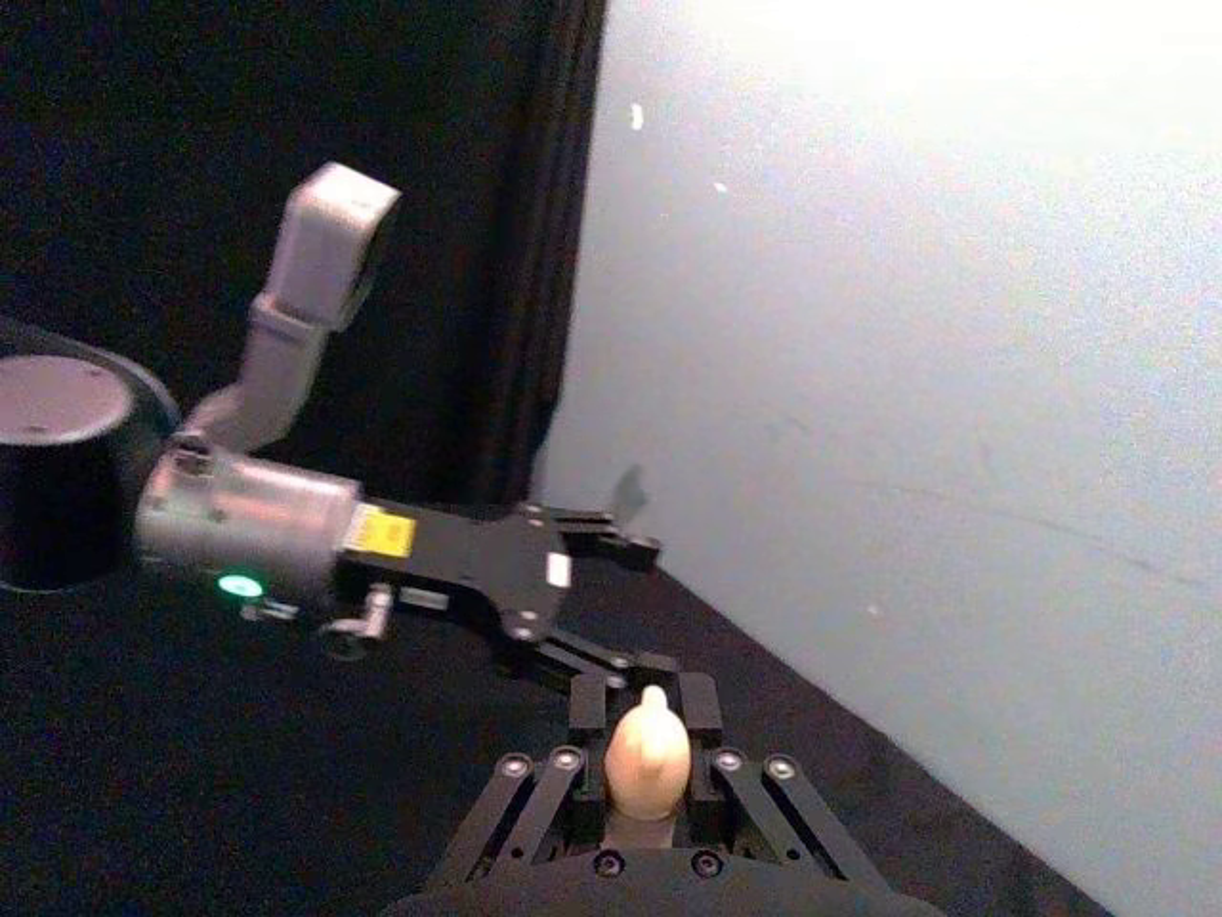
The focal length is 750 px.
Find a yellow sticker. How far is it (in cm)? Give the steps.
Pixel: (375, 533)
Edges: (352, 525), (411, 540)
Span in the image = sqrt((411 - 352)**2 + (540 - 525)**2) = 61 px
Real span ~ 2.6 cm
Distance = focal length * real span / span in the image = 750 * 2.6 / 61 = 32.0 cm
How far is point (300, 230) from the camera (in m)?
0.227
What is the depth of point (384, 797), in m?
0.369
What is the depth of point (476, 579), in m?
0.318
